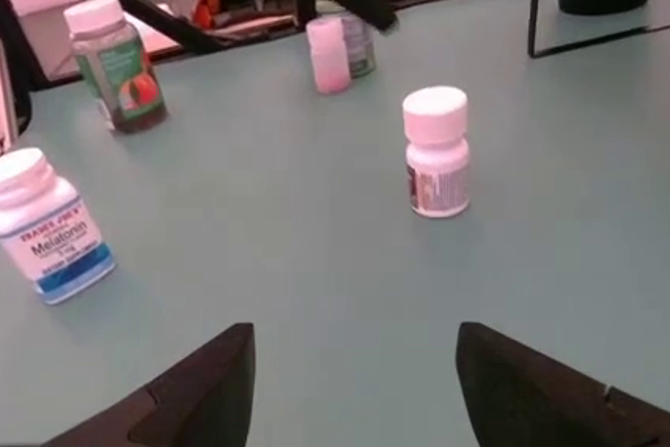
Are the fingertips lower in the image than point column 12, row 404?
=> No.
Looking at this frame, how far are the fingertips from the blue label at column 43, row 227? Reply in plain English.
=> About 23.8 centimeters straight-line.
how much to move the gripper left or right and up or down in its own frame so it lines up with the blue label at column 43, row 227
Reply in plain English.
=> The alignment correction needed for the blue label at column 43, row 227 in the gripper's own frame is 15.8 centimeters to the left and 3.0 centimeters down.
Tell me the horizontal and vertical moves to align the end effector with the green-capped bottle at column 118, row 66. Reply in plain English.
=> The offset is 18.3 centimeters to the left and 5.4 centimeters up.
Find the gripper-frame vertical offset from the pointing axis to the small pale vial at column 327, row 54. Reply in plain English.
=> Around 6.4 centimeters up, I think.
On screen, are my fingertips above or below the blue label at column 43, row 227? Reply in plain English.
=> In the photo, the fingertips are below the blue label at column 43, row 227.
